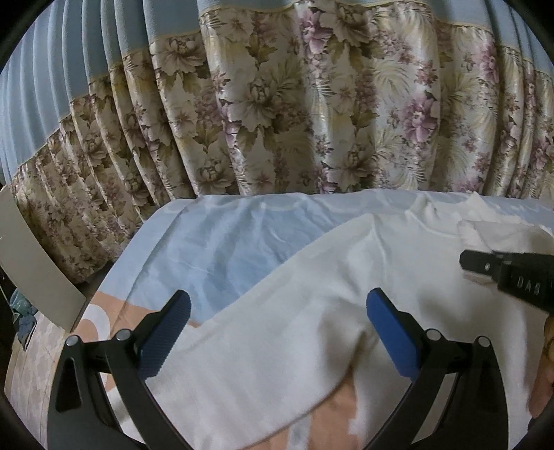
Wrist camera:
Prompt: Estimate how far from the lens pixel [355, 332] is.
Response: 16.0cm.

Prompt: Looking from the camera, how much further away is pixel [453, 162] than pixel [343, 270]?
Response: 21.7cm.

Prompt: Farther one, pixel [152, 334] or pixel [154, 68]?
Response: Pixel [154, 68].

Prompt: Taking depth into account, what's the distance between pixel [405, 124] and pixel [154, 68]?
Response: 61.8cm.

